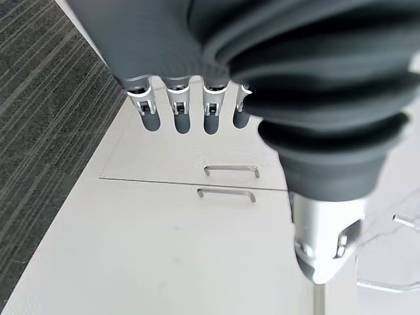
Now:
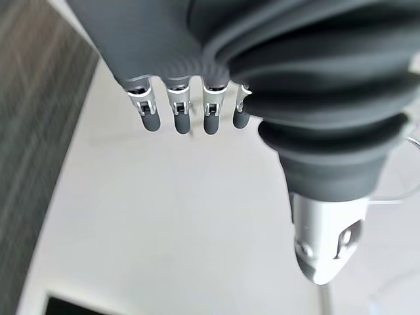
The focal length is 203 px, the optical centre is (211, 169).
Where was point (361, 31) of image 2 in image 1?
on the gripper
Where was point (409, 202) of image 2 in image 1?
[407, 289]
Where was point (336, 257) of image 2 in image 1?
on the gripper
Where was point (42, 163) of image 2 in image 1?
[48, 191]
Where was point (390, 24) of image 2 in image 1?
on the gripper
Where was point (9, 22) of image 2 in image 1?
[48, 58]
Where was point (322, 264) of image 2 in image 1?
on the gripper
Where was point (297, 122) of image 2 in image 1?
on the gripper
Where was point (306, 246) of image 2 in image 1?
on the gripper
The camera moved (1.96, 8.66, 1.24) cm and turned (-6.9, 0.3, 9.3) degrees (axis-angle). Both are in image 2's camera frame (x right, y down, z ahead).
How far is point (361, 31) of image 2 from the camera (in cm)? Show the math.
Match in image 1: it moves with the camera, so can't triangulate
Estimated depth ≈ 4.0 cm
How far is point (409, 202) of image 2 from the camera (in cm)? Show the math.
Match in image 1: (407, 289)
Lens distortion: too large to triangulate
Estimated depth ≈ 64.1 cm
